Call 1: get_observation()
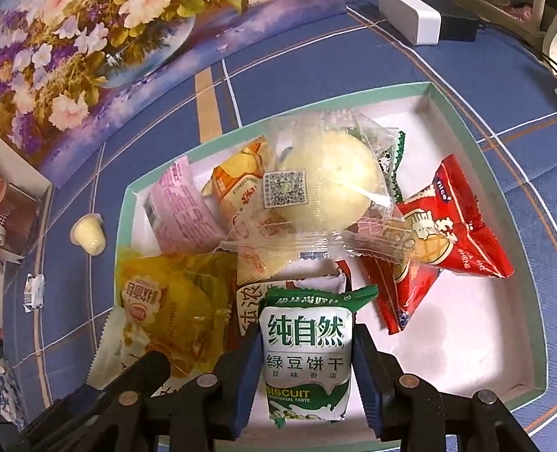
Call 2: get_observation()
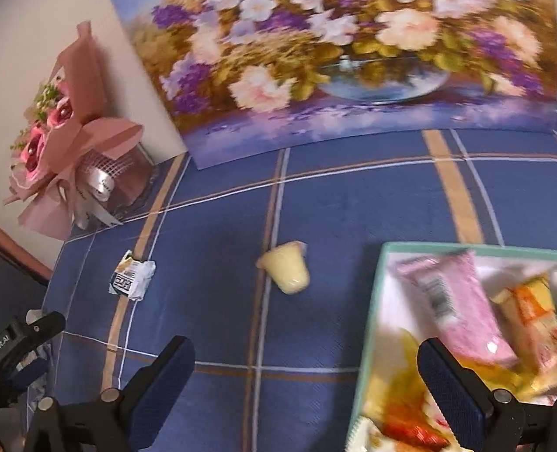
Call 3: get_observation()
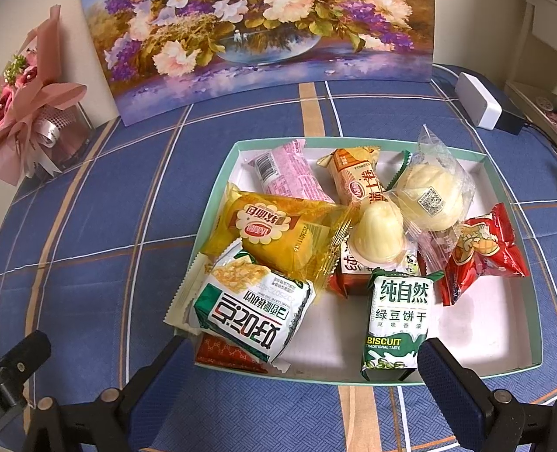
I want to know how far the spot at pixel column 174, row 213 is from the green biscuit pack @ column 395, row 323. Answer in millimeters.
250

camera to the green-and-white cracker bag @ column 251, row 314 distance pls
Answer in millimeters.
148

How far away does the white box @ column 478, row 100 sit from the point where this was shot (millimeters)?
283

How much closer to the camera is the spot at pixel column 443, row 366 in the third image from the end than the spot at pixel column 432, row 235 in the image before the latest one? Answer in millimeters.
104

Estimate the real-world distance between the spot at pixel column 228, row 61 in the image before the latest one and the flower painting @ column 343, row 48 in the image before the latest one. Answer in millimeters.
144

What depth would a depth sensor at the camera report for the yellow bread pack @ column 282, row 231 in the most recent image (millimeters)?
182

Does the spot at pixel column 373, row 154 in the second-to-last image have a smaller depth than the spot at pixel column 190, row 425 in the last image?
no

